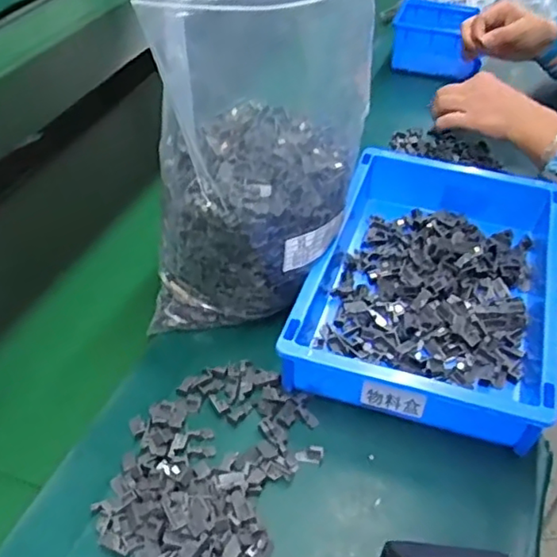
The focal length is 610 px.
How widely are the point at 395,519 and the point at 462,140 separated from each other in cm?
54.2

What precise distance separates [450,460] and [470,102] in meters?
0.451

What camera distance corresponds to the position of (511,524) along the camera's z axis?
43.3 centimetres

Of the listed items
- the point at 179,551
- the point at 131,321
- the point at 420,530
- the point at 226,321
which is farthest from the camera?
the point at 131,321

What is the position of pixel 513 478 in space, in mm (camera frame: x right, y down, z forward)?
(184, 156, 454)

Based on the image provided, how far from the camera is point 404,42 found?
95.7cm

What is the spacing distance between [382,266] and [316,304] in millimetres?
83

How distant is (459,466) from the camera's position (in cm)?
46.2

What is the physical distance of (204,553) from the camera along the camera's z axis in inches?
15.48

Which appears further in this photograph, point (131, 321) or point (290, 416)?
point (131, 321)

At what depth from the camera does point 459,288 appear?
575 millimetres

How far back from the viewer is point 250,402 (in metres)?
0.499

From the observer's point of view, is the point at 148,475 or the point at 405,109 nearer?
the point at 148,475

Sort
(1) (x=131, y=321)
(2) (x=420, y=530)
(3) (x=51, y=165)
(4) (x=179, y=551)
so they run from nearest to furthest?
(4) (x=179, y=551)
(2) (x=420, y=530)
(1) (x=131, y=321)
(3) (x=51, y=165)

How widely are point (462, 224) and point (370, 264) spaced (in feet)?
0.374

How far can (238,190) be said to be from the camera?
1.561ft

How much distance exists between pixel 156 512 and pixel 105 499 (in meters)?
0.050

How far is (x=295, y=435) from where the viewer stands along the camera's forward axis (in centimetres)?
47.8

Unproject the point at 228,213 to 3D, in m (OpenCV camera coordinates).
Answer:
(-0.037, -0.046, 0.457)

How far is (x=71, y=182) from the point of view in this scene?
928 millimetres

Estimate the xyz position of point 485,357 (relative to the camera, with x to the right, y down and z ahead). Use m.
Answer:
(0.180, 0.069, 0.515)

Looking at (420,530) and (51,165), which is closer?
(420,530)

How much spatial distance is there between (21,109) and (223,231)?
639 millimetres
